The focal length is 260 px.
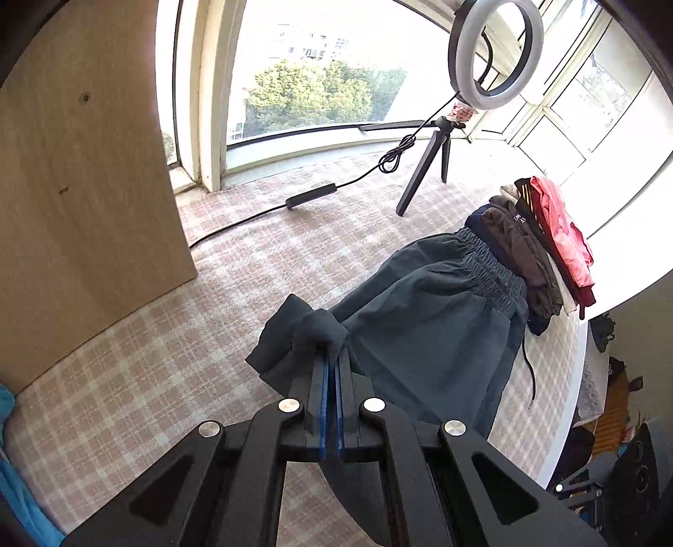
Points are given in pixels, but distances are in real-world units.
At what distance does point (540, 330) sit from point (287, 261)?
1.575 ft

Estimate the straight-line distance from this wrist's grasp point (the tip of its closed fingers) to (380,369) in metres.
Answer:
0.146

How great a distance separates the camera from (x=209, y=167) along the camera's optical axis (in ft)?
0.954

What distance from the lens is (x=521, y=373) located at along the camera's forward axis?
345mm

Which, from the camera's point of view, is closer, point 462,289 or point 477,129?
point 462,289

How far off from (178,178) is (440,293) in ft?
1.296

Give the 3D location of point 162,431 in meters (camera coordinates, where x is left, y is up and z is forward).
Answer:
(0.168, -0.146, 0.181)

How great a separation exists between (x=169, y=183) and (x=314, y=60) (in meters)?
0.324

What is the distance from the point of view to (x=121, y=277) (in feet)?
0.611

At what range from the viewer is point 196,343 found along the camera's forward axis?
0.235 meters

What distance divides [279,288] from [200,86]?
258 millimetres

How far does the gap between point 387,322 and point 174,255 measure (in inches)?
9.34

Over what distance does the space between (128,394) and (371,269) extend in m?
0.333

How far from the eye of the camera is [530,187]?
0.322m

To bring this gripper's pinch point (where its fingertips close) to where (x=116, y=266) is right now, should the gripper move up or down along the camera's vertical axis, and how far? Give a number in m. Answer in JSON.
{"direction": "up", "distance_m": 0.049}

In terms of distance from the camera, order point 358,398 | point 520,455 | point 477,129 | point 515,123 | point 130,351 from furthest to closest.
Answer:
point 515,123, point 477,129, point 520,455, point 130,351, point 358,398

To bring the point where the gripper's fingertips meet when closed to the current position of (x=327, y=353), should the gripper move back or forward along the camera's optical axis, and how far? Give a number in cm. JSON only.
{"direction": "back", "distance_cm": 2.7}

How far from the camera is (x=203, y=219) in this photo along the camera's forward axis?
11.85 inches

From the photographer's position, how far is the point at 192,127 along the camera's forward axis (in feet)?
0.795

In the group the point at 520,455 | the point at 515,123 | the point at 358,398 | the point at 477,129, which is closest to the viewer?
the point at 358,398

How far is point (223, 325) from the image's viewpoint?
253 millimetres

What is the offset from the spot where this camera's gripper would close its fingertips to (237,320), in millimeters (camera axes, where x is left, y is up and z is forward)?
(102, -6, 130)

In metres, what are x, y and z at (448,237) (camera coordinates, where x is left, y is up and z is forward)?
(-0.180, 0.069, 0.375)

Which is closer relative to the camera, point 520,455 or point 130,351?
point 130,351

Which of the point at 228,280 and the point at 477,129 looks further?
the point at 477,129

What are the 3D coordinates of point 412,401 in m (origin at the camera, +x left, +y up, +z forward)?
(-0.084, -0.126, 0.245)

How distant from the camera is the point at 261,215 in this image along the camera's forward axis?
331 millimetres
